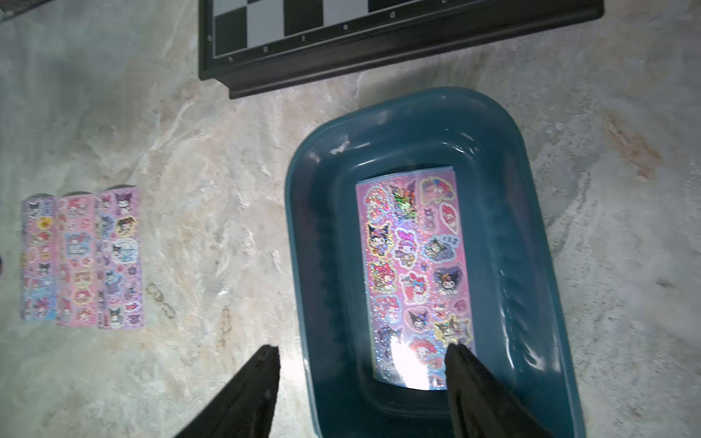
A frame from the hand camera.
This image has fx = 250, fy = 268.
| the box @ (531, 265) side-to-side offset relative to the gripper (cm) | right 11.3 |
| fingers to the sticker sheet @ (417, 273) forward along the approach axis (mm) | 107 |
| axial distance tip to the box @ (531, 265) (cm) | 6.9 |
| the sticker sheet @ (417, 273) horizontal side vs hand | right |
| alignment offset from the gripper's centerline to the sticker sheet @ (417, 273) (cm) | right 5.1 and down 4.7 |
